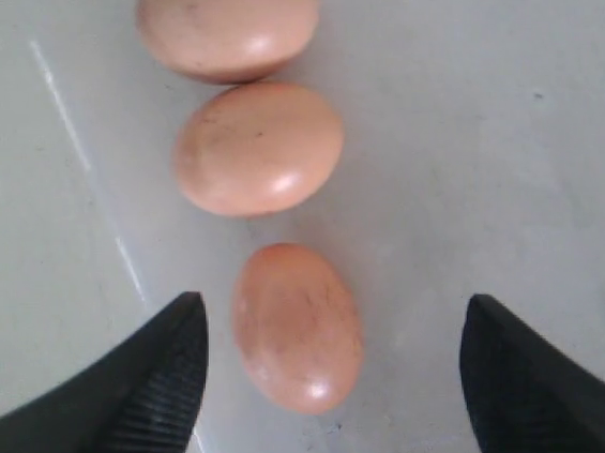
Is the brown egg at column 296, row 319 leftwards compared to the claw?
yes

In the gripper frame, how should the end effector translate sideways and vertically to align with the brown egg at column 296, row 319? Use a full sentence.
The in-plane displacement from the gripper axis to the brown egg at column 296, row 319 amounts to 1.1 cm to the left and 2.1 cm down.

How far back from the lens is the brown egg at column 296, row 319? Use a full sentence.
Relative to the camera, the brown egg at column 296, row 319 sits at a depth of 16.5 cm.

